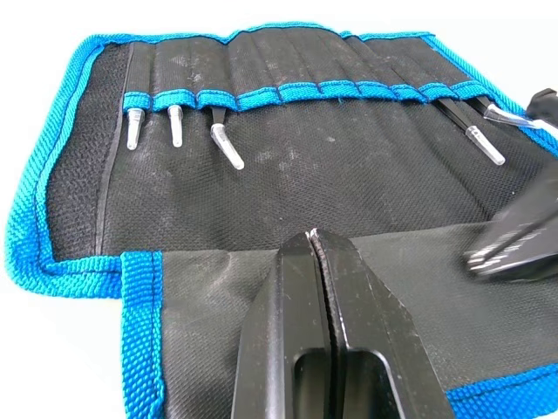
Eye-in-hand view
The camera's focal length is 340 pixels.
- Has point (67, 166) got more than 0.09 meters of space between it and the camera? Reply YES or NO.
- YES
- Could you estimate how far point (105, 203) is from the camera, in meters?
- about 0.11 meters
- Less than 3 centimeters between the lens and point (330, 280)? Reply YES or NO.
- NO
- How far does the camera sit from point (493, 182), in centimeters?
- about 14 centimeters
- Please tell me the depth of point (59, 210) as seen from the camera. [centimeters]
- about 11 centimeters
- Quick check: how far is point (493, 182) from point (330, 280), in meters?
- about 0.11 meters
